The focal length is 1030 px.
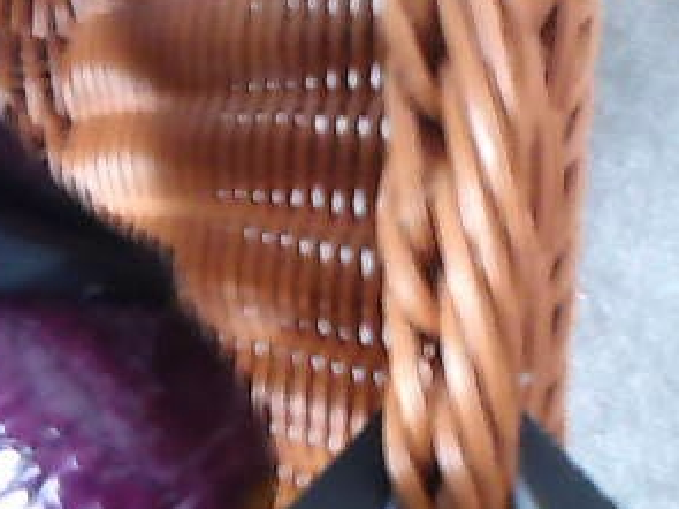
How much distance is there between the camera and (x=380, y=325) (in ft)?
0.602

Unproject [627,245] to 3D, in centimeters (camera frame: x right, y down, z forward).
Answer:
(7.8, -0.2, 27.5)

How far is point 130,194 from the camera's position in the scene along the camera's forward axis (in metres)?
0.239

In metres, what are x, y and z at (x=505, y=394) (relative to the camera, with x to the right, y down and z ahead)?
(0.016, 0.014, 0.101)

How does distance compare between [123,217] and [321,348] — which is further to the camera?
[123,217]

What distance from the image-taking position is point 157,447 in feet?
0.473

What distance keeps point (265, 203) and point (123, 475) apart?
0.256 feet

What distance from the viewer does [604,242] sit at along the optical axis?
279 millimetres

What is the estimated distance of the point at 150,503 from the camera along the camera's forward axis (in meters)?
0.140

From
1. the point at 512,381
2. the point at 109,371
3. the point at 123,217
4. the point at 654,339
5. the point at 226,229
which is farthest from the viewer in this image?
the point at 654,339

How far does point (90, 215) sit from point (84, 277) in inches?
0.47

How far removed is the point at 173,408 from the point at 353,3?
8.4cm

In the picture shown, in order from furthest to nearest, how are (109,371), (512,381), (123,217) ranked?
(123,217) → (109,371) → (512,381)

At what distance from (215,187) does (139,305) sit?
59mm

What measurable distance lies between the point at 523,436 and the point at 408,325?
22 millimetres

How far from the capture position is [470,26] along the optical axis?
0.324 ft

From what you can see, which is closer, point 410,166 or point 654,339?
point 410,166

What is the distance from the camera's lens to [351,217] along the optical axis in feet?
0.621

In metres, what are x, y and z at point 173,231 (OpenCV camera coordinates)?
(-0.035, -0.005, 0.228)

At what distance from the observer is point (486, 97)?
98 mm

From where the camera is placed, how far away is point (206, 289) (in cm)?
22.1

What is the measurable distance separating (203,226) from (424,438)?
0.127 metres
